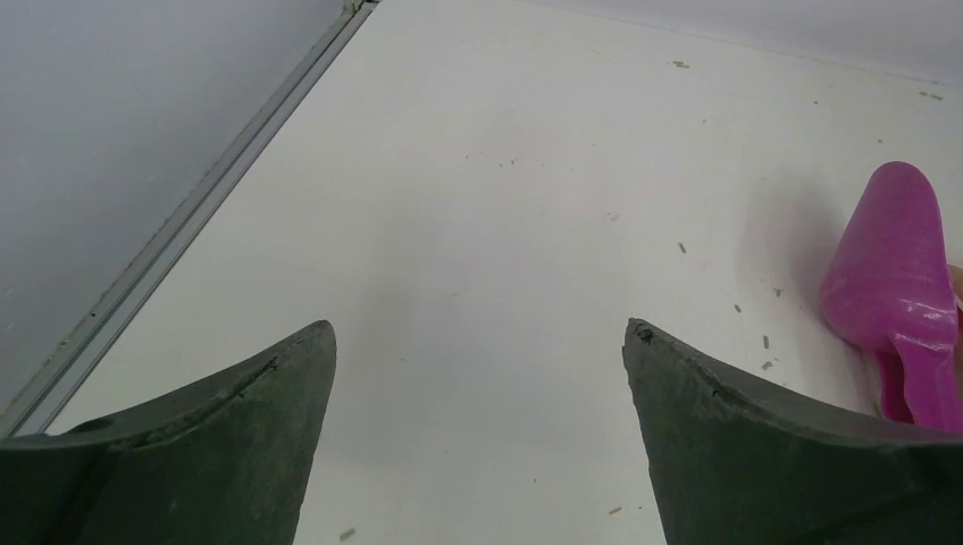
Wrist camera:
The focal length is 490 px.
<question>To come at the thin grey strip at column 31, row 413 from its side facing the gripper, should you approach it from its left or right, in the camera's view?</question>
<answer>right</answer>
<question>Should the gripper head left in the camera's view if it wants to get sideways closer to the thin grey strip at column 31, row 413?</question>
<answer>yes</answer>
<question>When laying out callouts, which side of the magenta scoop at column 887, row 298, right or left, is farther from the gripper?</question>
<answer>right</answer>
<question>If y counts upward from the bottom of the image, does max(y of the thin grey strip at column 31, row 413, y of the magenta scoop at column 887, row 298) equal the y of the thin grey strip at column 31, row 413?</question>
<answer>no</answer>
